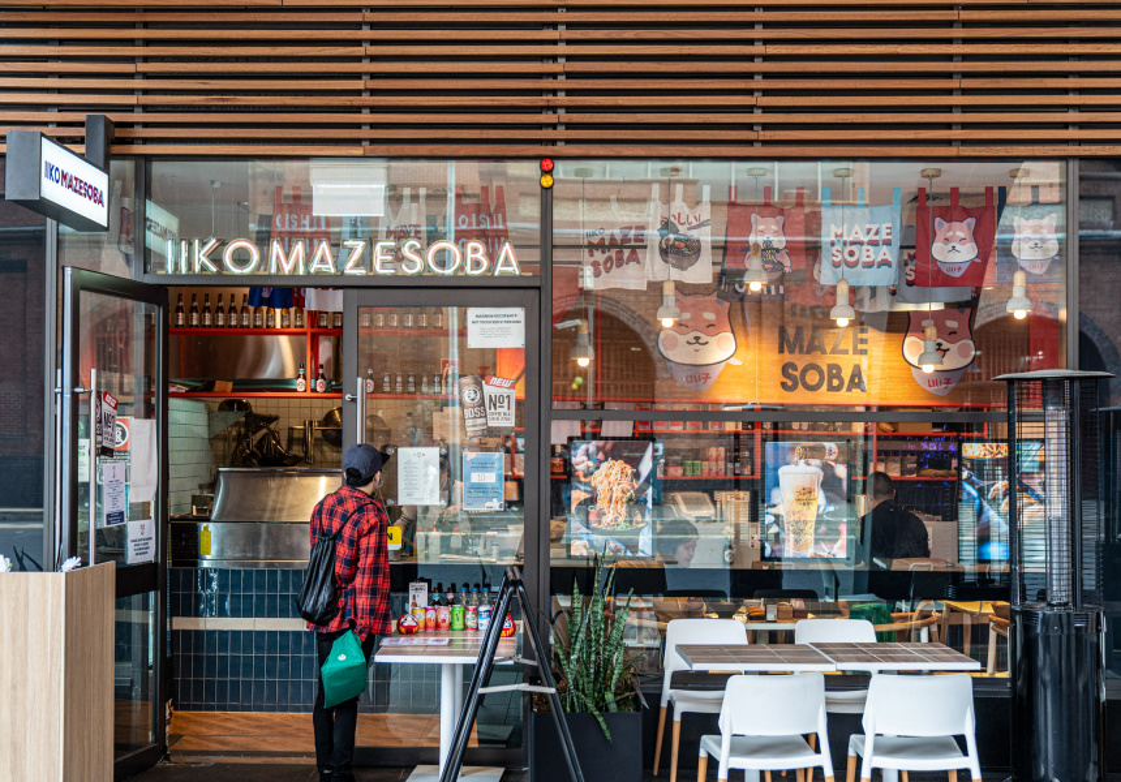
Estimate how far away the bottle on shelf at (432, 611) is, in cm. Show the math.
Endpoints: (433, 592), (429, 630)
True size: about 21.2 cm
Size in pixels = sqrt((433 - 429)^2 + (630 - 592)^2) = 38 px
Focal length: about 1010 px
Depth = focal length * true size / size in pixels = 1010 * 21.2 / 38 = 563.5 cm
